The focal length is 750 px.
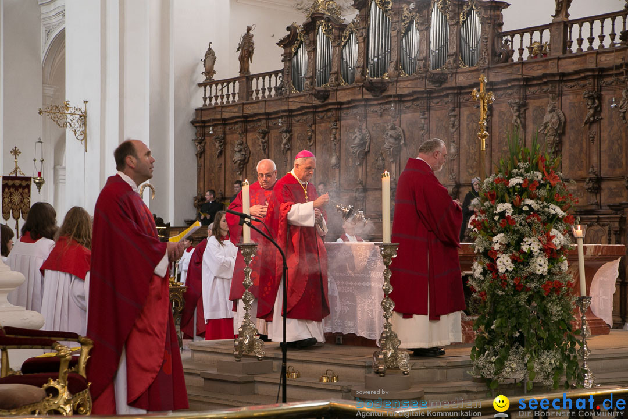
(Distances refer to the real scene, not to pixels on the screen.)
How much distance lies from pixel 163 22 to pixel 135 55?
1077mm

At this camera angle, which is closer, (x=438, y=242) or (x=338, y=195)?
(x=438, y=242)

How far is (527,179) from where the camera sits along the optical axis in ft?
16.8

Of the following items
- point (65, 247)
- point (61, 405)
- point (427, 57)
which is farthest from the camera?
point (427, 57)

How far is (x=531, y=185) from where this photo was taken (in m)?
5.07

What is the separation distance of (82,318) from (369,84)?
8985 mm

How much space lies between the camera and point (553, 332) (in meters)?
5.02

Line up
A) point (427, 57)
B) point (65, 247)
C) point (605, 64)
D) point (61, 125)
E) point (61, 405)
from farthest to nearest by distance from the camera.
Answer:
point (61, 125) → point (427, 57) → point (605, 64) → point (65, 247) → point (61, 405)

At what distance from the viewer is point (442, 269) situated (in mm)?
5906

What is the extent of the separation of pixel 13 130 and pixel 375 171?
36.5 ft

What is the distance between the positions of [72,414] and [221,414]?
209 cm

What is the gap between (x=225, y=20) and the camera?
60.4ft

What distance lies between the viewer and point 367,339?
6973 mm

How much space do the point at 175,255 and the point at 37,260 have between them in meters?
2.94

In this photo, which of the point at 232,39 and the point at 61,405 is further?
the point at 232,39

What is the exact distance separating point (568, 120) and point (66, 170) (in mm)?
10805

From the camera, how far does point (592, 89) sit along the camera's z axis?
11305 mm

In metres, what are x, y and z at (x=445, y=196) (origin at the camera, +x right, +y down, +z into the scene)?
(1.03, -0.10, 5.90)

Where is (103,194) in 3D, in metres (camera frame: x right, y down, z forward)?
(-1.25, -0.09, 4.44)

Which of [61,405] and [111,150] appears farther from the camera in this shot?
[111,150]

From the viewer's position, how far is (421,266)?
5883mm

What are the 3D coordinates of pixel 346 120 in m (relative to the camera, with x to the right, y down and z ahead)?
(0.65, -1.74, 14.73)

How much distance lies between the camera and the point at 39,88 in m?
21.1
